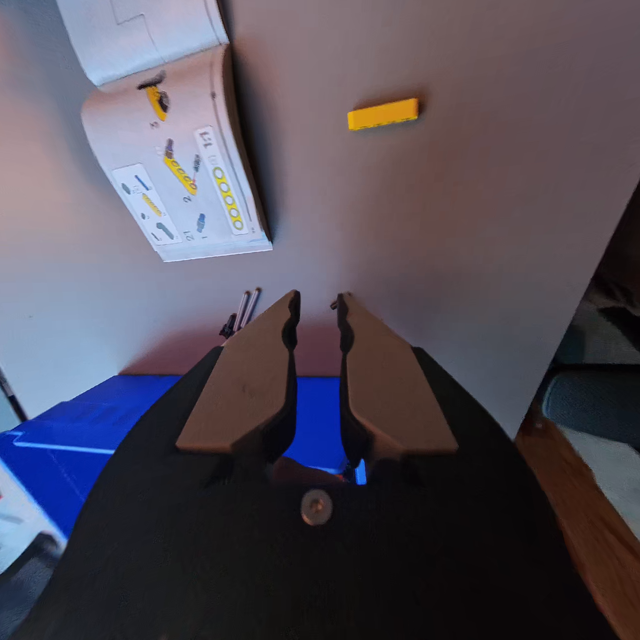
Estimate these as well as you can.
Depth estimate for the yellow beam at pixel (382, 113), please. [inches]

6.0

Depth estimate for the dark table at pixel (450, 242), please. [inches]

7.1

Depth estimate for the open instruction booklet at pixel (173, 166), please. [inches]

6.8

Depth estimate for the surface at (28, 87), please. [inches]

7.5

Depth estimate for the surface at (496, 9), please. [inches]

5.2

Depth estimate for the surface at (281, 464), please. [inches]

4.2

